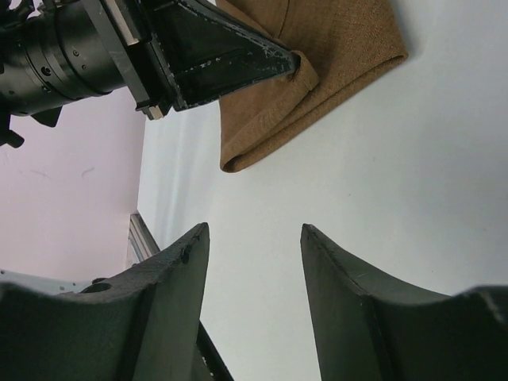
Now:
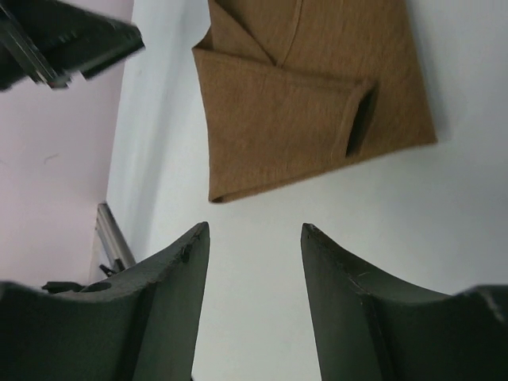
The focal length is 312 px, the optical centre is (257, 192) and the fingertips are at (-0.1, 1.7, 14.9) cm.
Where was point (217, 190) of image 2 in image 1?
[227, 155]
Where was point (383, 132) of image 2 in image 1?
[360, 54]
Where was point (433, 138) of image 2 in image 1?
[404, 51]
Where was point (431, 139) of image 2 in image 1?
[402, 52]
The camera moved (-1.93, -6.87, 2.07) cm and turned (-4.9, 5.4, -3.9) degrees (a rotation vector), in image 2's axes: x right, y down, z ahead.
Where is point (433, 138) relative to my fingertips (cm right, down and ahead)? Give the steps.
Match in image 1: (404, 51)
Lens distortion: small
Without the rotation = (404, 51) rotated by (4.9, -5.4, 3.9) degrees = (385, 34)
Parallax in y = 34 - 138 = -104 px
Pixels from centre = 34 - 192 = -158 px
Depth = (focal length * move down - pixels from centre * move ahead) / parallax = (312 * (-6.87) - (-158) * 2.07) / (-104) = (-2143.44 - (-327.06)) / (-104) = -1816.38 / (-104) = 17.5 cm
Right of the camera: about 10.1 cm
Down from the camera: about -3.1 cm
From the fingertips = (right, down, depth) - fingertips = (10.1, -3.1, 17.5) - (-0.1, 1.7, 14.9) = (10.2, -4.8, 2.6) cm
Between the fingers? no
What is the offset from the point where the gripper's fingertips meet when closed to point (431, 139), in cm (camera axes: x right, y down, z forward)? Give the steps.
Match in image 1: (402, 52)
Lens distortion: small
Without the rotation = (402, 52) rotated by (4.9, -5.4, 3.9) degrees = (383, 35)
Parallax in y = 35 - 139 = -104 px
Pixels from centre = 35 - 192 = -157 px
Depth = (focal length * move down - pixels from centre * move ahead) / parallax = (312 * (-6.87) - (-157) * 2.07) / (-104) = (-2143.44 - (-324.99)) / (-104) = -1818.45 / (-104) = 17.5 cm
Right of the camera = (x - centre x) * depth / focal length = (431 - 257) * 17.5 / 312 = 9.8 cm
Down from the camera = (y - centre y) * depth / focal length = (139 - 192) * 17.5 / 312 = -3.0 cm
From the fingertips = (right, down, depth) - fingertips = (9.8, -3.0, 17.5) - (-0.1, 1.7, 14.9) = (9.9, -4.7, 2.6) cm
Between the fingers? no
